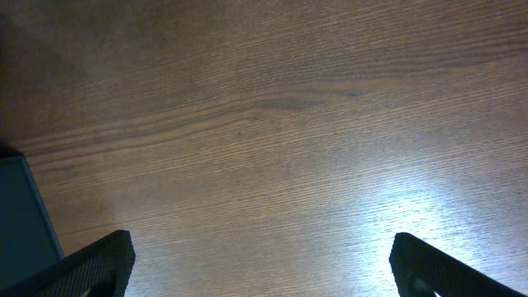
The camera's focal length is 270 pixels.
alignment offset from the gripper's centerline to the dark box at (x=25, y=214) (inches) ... left: 9.0 and down: 3.7
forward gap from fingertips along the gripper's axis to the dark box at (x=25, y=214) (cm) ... 13.1
